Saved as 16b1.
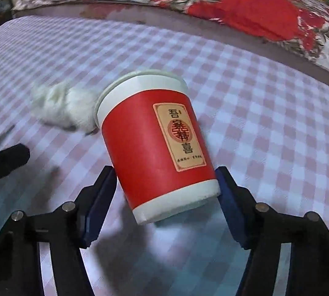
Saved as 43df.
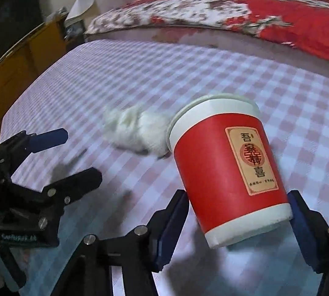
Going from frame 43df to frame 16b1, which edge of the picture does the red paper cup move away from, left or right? right
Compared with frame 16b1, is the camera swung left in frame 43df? yes
